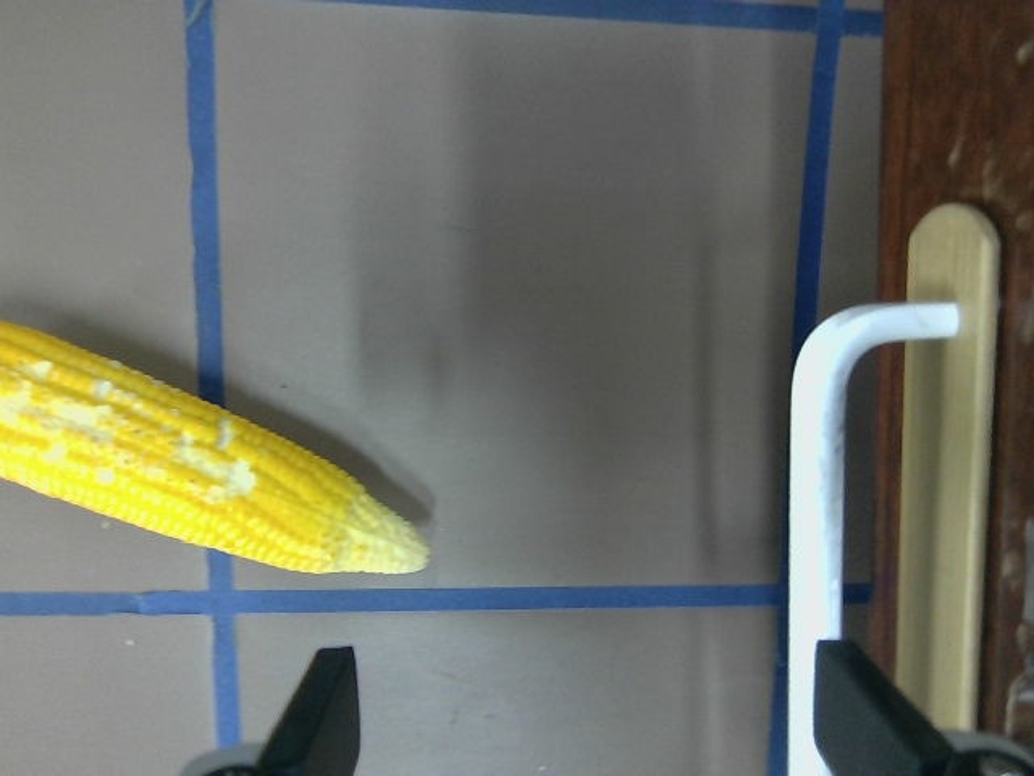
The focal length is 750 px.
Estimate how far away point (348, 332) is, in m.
0.297
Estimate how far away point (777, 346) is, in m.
0.312
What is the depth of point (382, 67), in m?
0.283
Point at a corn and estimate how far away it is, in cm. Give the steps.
Location: (102, 437)
Edge pixels: (176, 537), (225, 412)
Apparent size = sqrt((225 - 176)^2 + (537 - 412)^2) = 134 px
True size: about 4.6 cm
Distance from the camera = focal length * true size / apparent size = 750 * 4.6 / 134 = 25.7 cm
